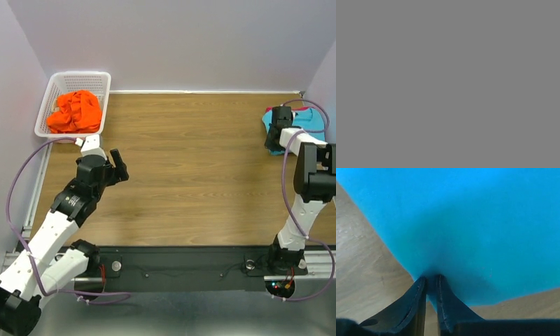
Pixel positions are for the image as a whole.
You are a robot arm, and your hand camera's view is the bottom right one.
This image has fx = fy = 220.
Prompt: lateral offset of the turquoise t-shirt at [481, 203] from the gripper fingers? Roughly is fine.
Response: right: 0.03m

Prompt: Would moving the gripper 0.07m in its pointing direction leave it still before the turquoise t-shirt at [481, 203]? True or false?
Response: false

